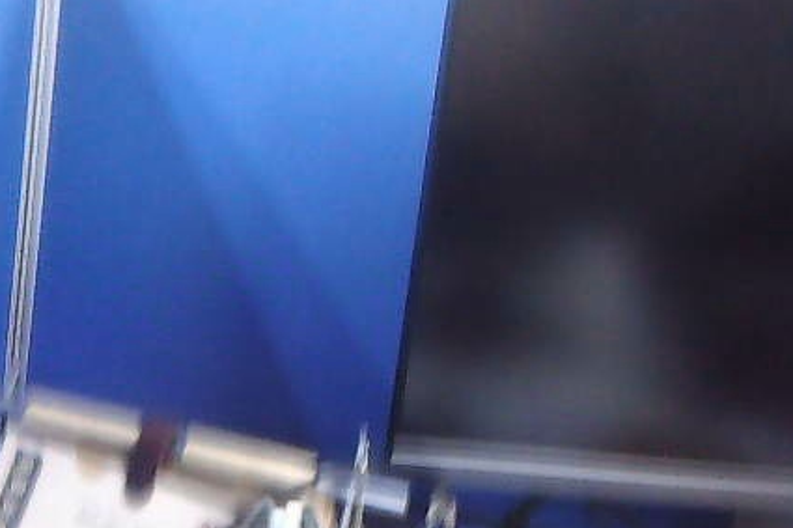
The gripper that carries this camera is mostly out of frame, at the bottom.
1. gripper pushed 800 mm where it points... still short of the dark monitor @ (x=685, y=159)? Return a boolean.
False
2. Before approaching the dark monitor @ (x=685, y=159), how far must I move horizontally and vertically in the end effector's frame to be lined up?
18.2 cm to the right / 13.9 cm down
